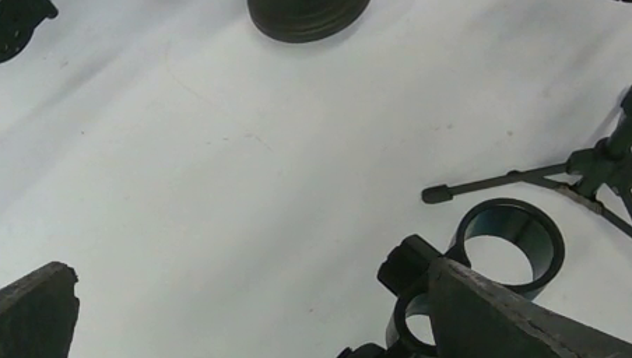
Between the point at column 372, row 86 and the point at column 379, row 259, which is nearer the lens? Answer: The point at column 379, row 259
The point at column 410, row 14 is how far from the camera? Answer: About 22.7 in
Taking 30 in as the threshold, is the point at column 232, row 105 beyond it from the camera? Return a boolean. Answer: False
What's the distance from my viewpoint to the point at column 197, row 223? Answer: About 18.9 in
